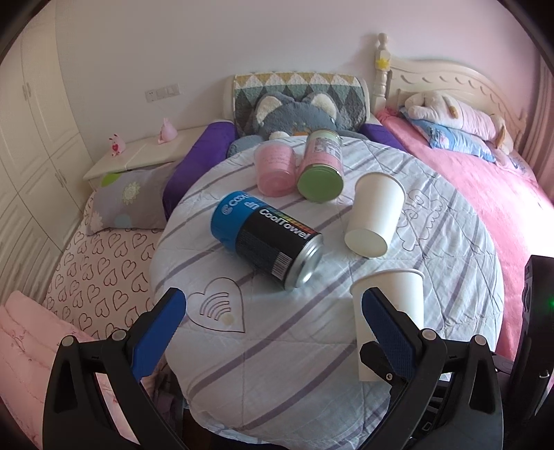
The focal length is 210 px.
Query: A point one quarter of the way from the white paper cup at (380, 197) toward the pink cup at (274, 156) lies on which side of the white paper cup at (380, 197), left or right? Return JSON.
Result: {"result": "left"}
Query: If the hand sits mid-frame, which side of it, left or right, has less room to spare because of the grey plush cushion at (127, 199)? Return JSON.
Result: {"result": "left"}
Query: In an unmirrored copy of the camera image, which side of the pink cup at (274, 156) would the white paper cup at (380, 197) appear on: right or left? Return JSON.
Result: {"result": "right"}
